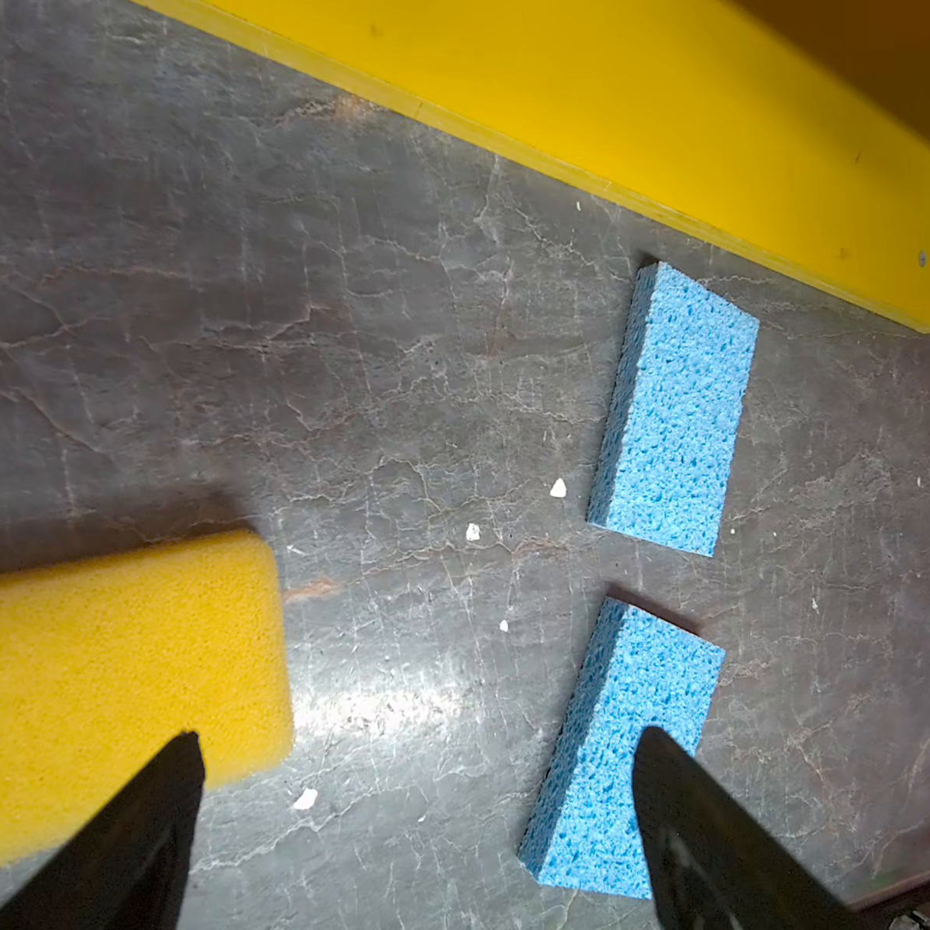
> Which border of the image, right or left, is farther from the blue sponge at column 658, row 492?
left
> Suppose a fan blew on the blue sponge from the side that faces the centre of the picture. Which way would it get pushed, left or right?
right
